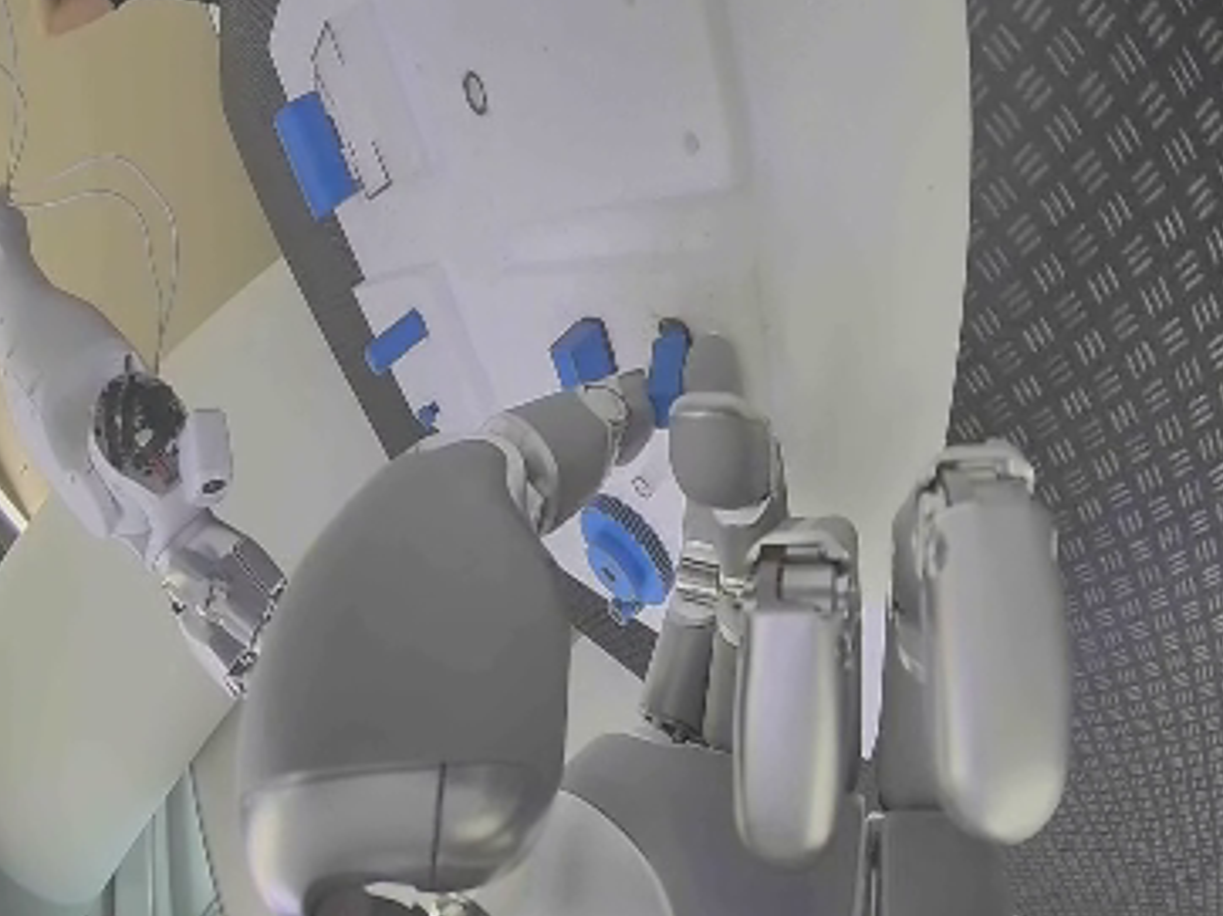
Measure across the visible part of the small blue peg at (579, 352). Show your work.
Real span ≈ 2.0 cm
Edges: (551, 360), (610, 345)
Apparent span = √((610 − 551)² + (360 − 345)²) = 61 px
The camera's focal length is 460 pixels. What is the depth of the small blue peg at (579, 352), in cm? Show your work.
Distance = focal length × real span / apparent span = 460 × 2.0 / 61 = 15.1 cm
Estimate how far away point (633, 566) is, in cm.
23.1
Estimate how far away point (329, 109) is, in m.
0.196
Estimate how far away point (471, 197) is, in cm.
16.4
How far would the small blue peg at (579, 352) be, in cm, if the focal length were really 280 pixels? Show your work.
Distance = focal length × real span / apparent span = 280 × 2.0 / 61 = 9.2 cm
